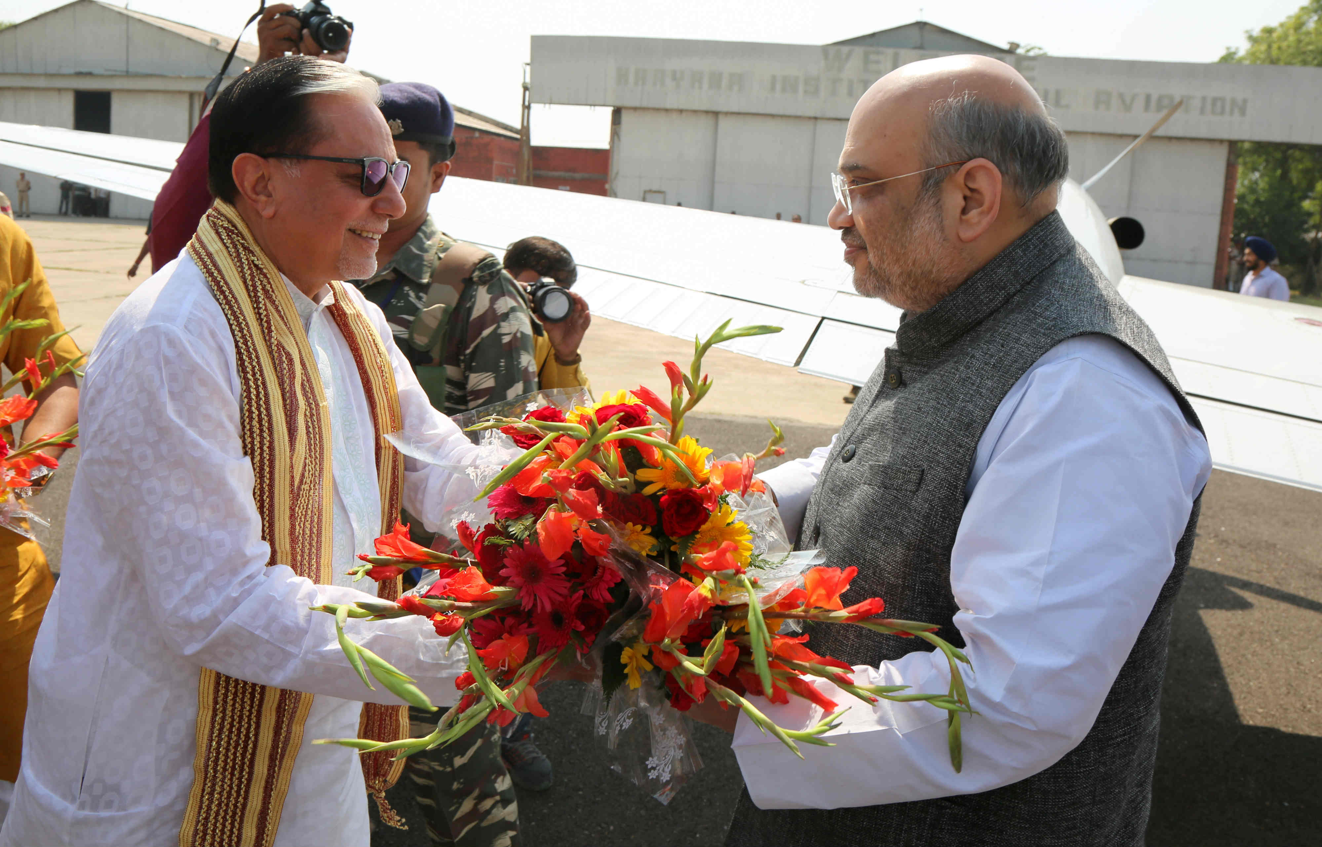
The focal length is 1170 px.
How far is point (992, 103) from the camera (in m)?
1.059
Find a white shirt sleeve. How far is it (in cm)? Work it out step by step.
Pixel: (1020, 591)
Edges: (861, 805), (1166, 393)
Size in pixels = √((1166 - 861)² + (805 - 393)²) = 513 px
Actual size ≈ 41.0 cm
Depth = focal length · actual size / size in pixels = 1170 · 41.0 / 513 = 93.5 cm
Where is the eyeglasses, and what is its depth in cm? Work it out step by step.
Pixel: (849, 188)
Edges: (836, 193), (969, 160)
Size in pixels = √((969 - 836)² + (193 - 160)²) = 137 px
Actual size ≈ 13.8 cm
Depth = focal length · actual size / size in pixels = 1170 · 13.8 / 137 = 117.9 cm
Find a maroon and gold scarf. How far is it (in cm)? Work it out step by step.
Pixel: (291, 533)
Edges: (238, 216), (265, 844)
Size in pixels = √((265 - 238)² + (844 - 216)²) = 629 px
Actual size ≈ 62.4 cm
Depth = focal length · actual size / size in pixels = 1170 · 62.4 / 629 = 116.1 cm
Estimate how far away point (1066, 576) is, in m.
0.910
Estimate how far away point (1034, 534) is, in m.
0.927
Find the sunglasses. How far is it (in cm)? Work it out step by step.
Pixel: (369, 171)
Edges: (265, 156), (408, 179)
Size in pixels = √((408 - 265)² + (179 - 156)²) = 145 px
Actual size ≈ 15.0 cm
Depth = focal length · actual size / size in pixels = 1170 · 15.0 / 145 = 121.0 cm
